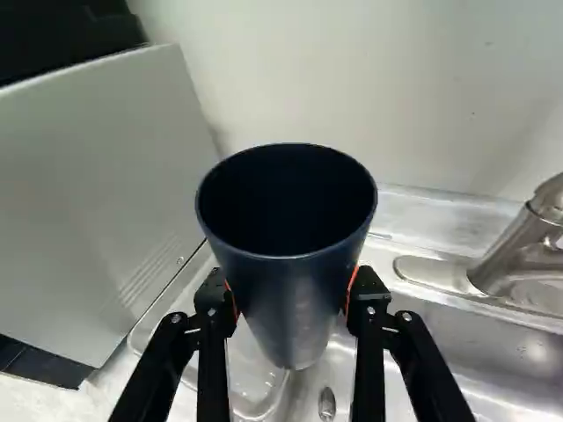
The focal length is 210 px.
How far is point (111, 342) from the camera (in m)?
0.275
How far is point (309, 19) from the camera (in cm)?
27.2
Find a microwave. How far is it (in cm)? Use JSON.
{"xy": [97, 193], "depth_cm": 23.0}
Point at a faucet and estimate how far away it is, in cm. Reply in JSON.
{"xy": [517, 251], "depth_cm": 25.0}
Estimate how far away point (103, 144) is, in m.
0.225
